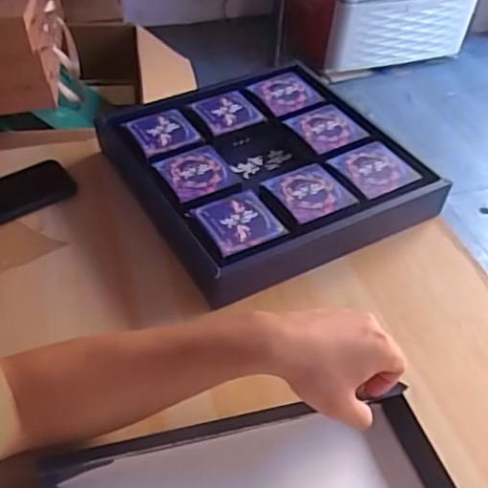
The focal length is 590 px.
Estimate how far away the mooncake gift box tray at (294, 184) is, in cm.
79.4
